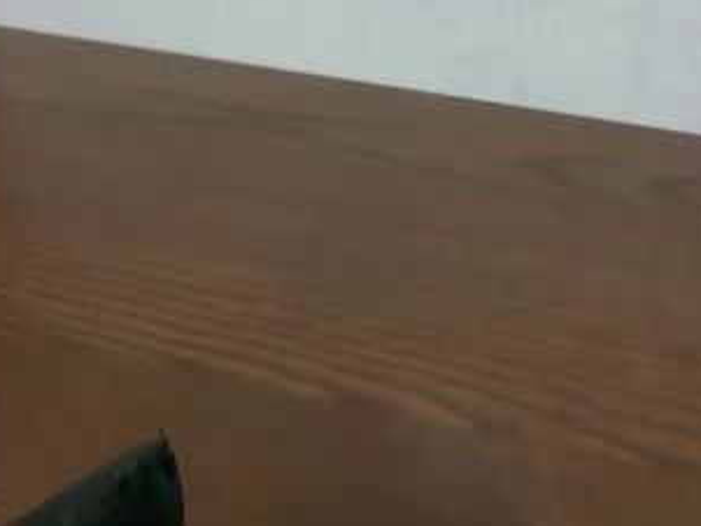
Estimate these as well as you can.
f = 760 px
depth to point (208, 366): 14 in
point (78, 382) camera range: 14 in
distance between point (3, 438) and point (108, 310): 3 in
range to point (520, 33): 22 in
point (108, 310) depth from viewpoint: 15 in
